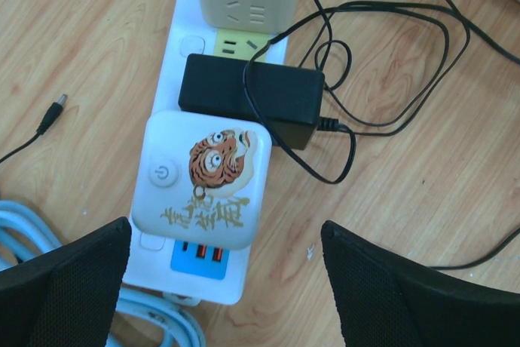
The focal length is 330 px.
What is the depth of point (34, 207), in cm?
24.0
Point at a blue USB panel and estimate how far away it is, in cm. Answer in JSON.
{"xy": [200, 260], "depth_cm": 19.7}
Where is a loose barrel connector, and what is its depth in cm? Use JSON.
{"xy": [55, 113], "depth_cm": 24.0}
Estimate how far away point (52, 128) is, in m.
0.245
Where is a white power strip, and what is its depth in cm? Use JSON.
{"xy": [166, 83], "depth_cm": 21.3}
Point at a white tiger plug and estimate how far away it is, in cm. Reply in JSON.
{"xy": [202, 177], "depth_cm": 14.0}
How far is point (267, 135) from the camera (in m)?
0.140
